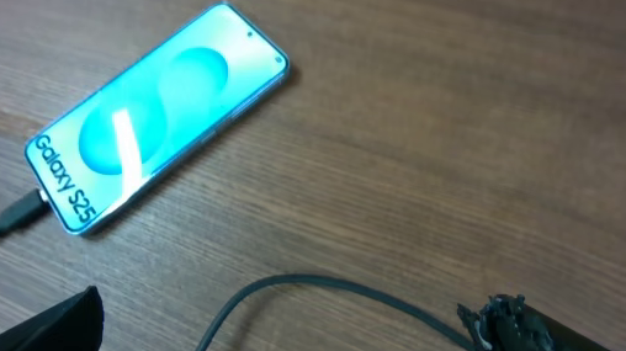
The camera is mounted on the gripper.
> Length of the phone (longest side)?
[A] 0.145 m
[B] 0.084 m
[A]
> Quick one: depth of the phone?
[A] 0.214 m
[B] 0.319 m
[A]
